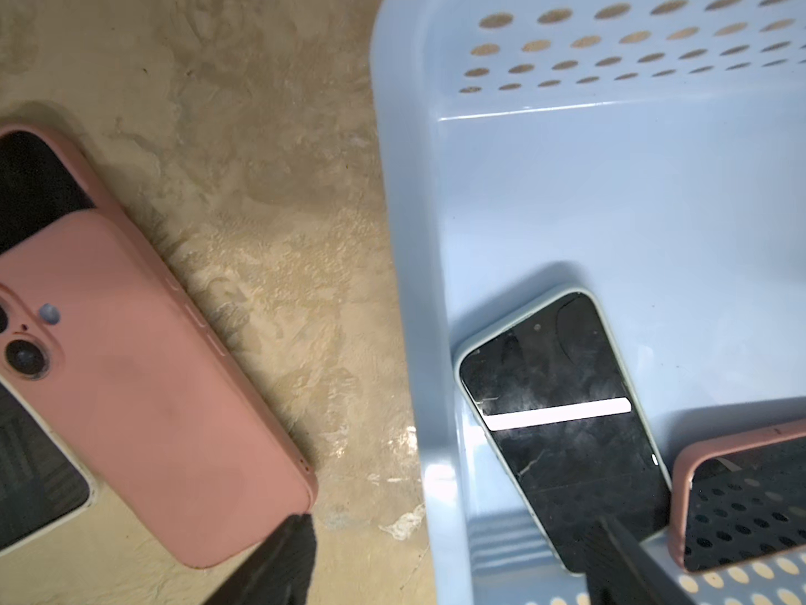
Is the gripper going to be short of the pink phone at (775,489) even after moving 100 mm in the direction it points? -> No
Would the pink case at (715,447) remain out ahead of the end effector after it moves 100 mm forward? -> No
can u tell if the pink case at (715,447) is left or right of gripper -> Right
How far does the pink phone at (775,489) sit to either side of the jaws? -> 169 mm right
